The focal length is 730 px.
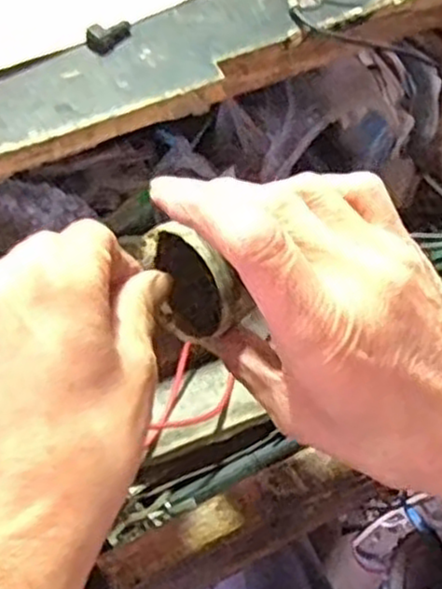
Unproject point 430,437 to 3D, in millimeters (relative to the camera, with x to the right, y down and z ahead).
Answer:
(75, 51, 275)

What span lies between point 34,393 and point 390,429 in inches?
4.98

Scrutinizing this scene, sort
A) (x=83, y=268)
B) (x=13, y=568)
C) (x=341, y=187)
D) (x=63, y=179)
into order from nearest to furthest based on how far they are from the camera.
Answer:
(x=13, y=568) < (x=83, y=268) < (x=341, y=187) < (x=63, y=179)

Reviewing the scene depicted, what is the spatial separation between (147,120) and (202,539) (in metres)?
0.215

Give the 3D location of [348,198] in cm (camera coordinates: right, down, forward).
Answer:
(5.0, -3.8, 29.5)

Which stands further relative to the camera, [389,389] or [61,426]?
[389,389]

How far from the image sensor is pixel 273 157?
21.78 inches

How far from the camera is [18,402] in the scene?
0.763 ft

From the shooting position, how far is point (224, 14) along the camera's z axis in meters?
0.428

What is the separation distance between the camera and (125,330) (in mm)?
277

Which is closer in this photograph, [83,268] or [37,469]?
[37,469]

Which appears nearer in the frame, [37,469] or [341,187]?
[37,469]

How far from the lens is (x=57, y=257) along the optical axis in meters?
0.255

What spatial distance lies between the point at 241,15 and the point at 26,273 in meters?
0.251

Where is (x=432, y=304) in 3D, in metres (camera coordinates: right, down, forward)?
(0.078, 0.003, 0.281)

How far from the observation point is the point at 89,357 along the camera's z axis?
0.789ft

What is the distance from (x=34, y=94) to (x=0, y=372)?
200 millimetres

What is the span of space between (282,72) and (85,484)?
34.6 cm

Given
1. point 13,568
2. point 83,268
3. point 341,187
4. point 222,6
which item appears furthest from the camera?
point 222,6

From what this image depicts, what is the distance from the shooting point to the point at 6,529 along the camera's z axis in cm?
22.3

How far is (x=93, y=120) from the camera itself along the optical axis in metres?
0.376

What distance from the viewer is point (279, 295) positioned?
0.251 meters

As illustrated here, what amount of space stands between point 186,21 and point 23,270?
0.778 feet
